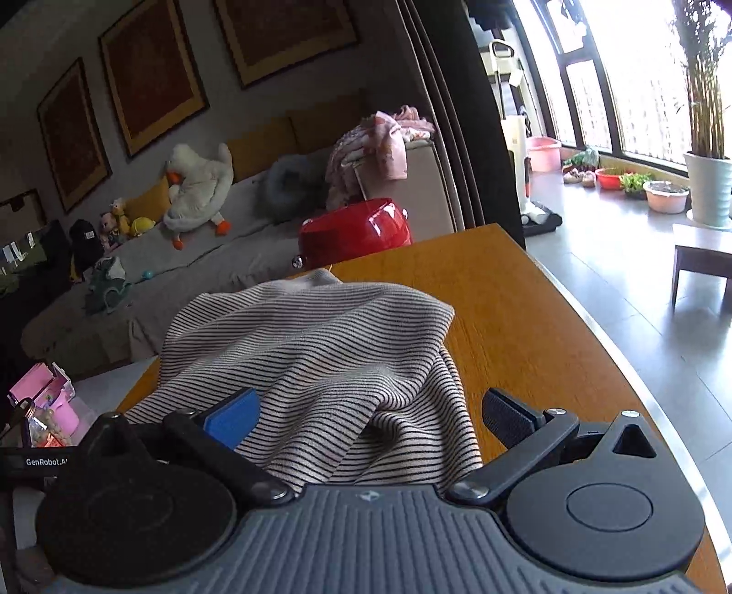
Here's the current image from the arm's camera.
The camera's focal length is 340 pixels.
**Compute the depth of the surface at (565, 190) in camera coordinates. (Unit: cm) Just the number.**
228.1

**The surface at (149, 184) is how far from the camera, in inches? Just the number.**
68.8

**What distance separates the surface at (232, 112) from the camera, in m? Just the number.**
1.548

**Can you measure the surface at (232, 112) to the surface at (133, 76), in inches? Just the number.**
34.0

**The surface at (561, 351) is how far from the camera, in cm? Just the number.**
22.1

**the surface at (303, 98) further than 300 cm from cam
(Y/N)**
N

